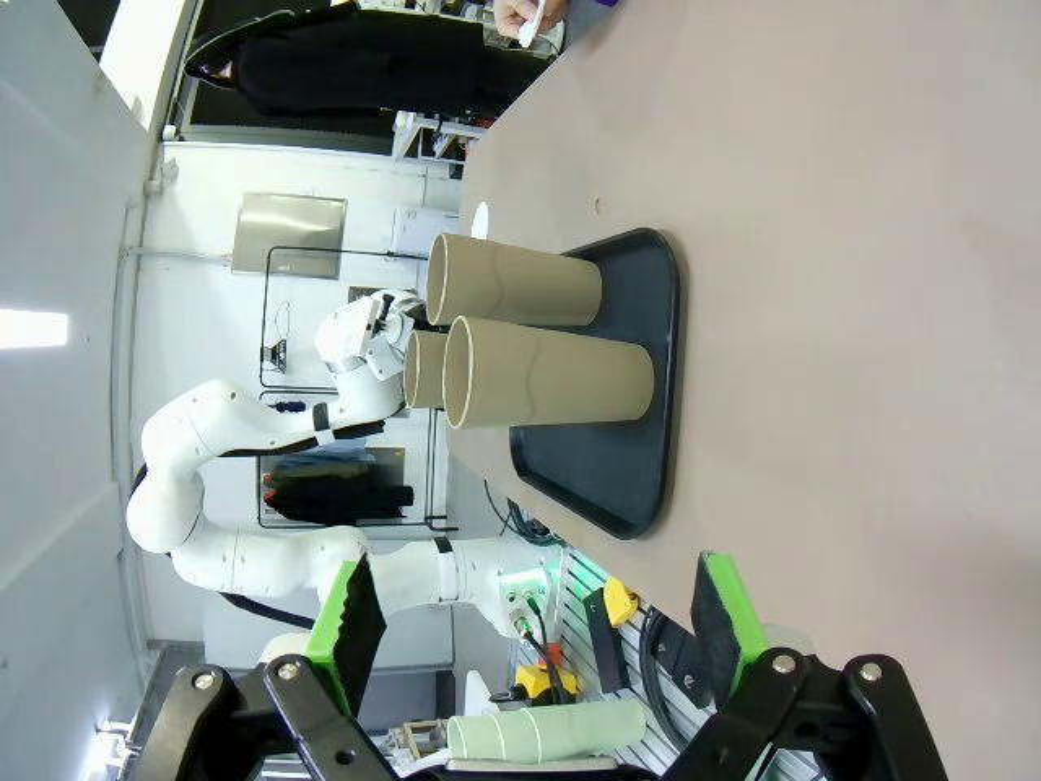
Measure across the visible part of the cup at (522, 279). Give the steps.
True size ≈ 16.6 cm
Edges: (428, 279), (601, 279)
Size in pixels = 601 − 428 = 173 px
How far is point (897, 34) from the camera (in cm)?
23.7
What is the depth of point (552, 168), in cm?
69.2
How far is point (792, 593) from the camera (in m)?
0.32
